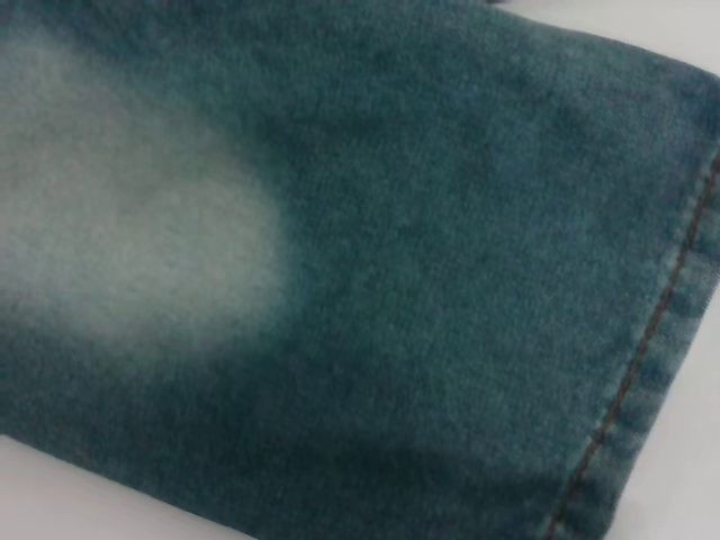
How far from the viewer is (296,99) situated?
228mm

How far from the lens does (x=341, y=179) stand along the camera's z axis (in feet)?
0.736

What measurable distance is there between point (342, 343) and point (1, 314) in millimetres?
112

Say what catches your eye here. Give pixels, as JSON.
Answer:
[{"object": "hem", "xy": [664, 304]}]

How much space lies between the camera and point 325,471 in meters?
0.211

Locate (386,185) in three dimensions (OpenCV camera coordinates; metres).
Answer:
(0.006, -0.028, 0.224)

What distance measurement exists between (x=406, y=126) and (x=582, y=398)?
10.3 cm

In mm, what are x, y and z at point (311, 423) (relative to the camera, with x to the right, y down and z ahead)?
(-18, 47, 211)

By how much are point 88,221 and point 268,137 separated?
2.57 inches

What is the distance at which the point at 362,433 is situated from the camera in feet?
0.685

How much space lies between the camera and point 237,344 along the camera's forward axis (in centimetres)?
21.7

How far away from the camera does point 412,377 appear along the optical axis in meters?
0.210

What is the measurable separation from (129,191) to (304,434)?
98 millimetres

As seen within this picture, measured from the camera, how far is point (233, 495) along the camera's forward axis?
8.38 inches

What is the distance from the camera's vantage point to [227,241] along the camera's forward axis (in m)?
0.222
